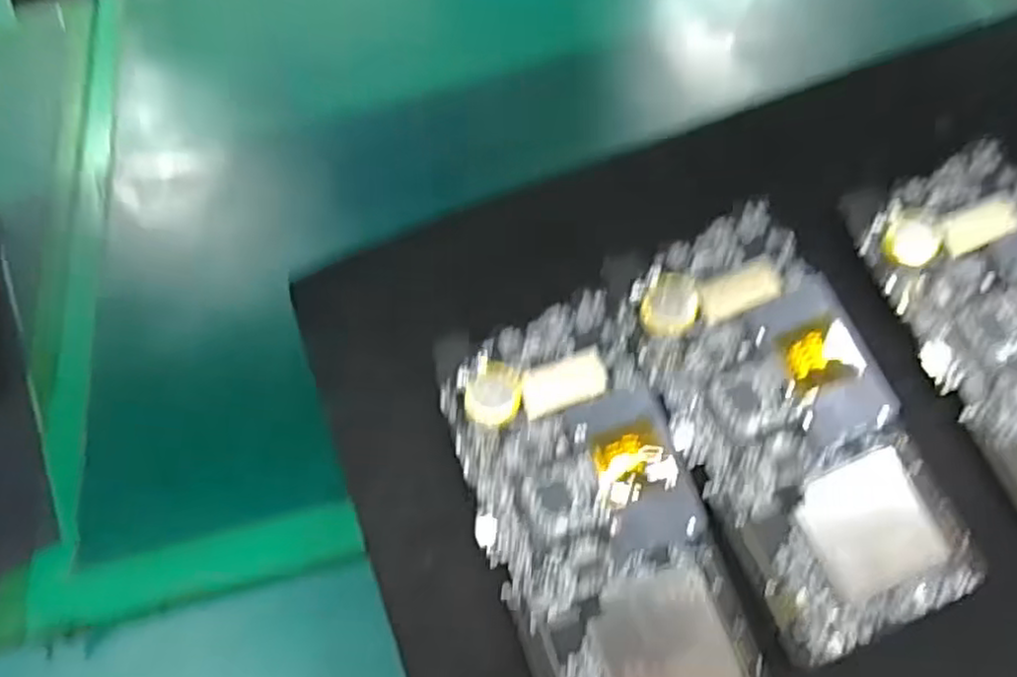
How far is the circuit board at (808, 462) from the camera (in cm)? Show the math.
Opposite edges: (689, 239), (895, 628)
Actual size ≈ 15.8 cm
Apparent size = √((895 - 689)² + (628 - 239)²) = 440 px
Focal length ≈ 700 px
Depth = focal length × actual size / apparent size = 700 × 15.8 / 440 = 25.1 cm
